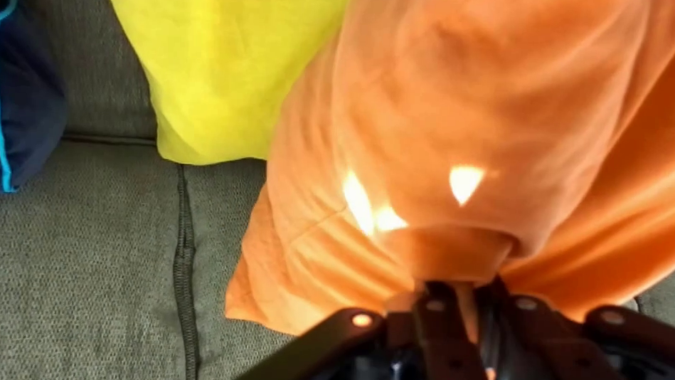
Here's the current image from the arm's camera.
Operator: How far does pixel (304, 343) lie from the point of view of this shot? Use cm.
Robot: 11.2 cm.
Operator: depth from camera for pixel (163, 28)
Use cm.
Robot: 38.3 cm.
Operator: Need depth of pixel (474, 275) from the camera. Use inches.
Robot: 5.7 in.
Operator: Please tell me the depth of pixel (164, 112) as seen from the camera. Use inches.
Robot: 18.0 in.
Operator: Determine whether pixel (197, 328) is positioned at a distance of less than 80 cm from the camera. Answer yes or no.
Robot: Yes.
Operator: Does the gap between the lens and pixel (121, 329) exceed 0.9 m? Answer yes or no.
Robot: No.
